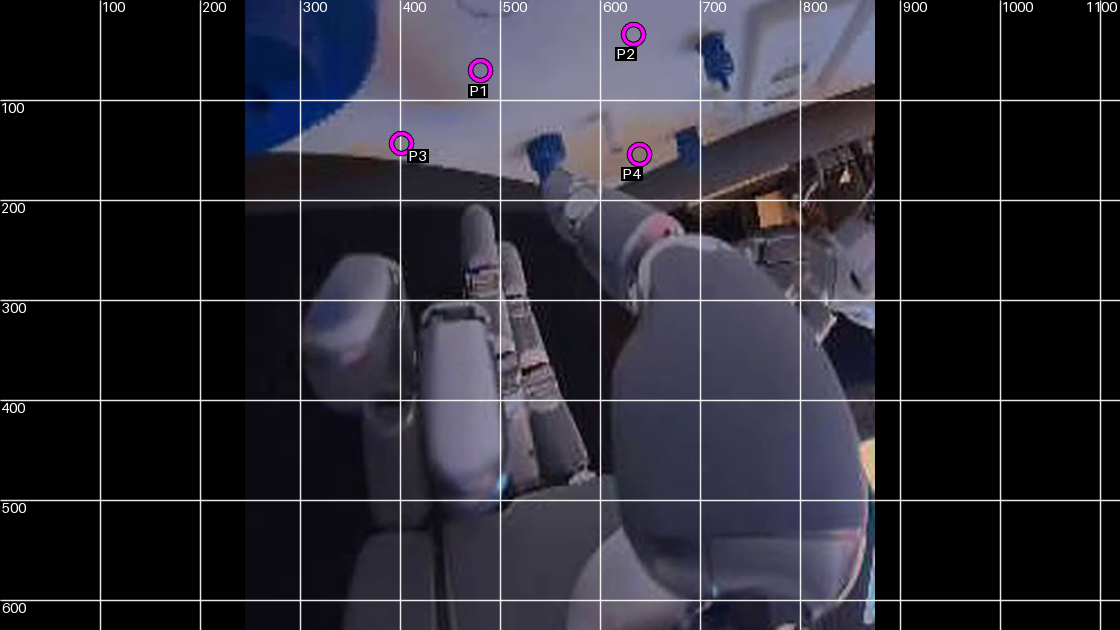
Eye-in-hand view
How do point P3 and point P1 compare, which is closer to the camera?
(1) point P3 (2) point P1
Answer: (2)
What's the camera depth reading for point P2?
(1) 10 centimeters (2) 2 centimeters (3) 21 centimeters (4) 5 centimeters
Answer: (1)
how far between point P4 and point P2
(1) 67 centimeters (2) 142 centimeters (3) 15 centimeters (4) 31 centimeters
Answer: (3)
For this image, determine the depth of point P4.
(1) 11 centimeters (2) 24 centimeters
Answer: (2)
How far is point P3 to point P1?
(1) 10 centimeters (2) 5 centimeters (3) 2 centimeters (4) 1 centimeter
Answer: (2)
